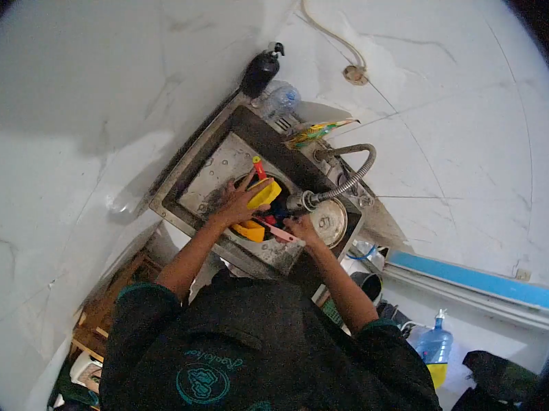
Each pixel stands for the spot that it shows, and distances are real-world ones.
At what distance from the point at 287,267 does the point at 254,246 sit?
0.156m

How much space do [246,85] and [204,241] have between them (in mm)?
431

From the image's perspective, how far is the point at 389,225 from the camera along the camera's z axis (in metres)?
0.857

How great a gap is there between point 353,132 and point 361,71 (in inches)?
8.56

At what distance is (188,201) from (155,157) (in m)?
0.350

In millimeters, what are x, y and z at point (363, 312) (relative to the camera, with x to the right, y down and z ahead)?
(201, 231, 391)

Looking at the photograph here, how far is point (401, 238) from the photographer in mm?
880

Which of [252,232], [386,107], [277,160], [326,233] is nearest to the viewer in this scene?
[386,107]

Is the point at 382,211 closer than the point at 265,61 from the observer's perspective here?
No

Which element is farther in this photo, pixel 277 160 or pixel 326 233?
pixel 277 160

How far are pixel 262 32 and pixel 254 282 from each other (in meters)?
0.606

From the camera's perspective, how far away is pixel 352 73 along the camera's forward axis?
13.77 inches

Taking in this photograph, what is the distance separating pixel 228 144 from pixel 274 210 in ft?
1.012

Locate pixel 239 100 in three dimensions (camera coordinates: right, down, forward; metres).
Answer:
(-0.094, -0.302, 0.548)

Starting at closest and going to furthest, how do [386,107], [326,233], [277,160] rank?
[386,107], [326,233], [277,160]

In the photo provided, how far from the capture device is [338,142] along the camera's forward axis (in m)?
0.593

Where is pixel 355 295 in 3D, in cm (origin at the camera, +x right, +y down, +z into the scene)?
(17.7, 19.0, 39.7)

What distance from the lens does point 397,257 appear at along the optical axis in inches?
59.89

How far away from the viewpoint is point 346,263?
5.125ft

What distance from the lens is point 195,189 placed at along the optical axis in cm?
68.2

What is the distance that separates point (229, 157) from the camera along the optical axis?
0.725 m

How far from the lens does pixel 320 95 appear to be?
18.74 inches
